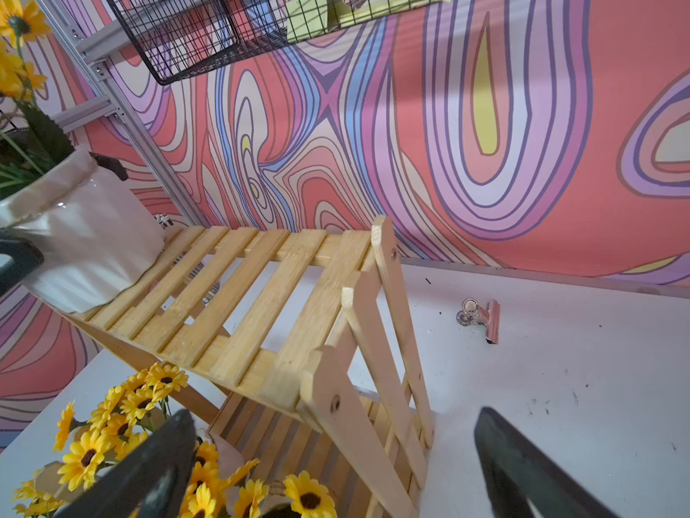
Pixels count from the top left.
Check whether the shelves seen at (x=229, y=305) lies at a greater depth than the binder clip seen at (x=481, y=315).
Nope

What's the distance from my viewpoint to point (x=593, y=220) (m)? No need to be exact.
0.41 m

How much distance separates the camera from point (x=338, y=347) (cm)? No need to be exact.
12 cm

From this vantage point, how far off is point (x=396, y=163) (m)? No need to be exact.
0.48 m

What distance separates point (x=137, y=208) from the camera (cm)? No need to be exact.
23 cm

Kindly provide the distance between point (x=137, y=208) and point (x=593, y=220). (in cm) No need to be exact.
54 cm

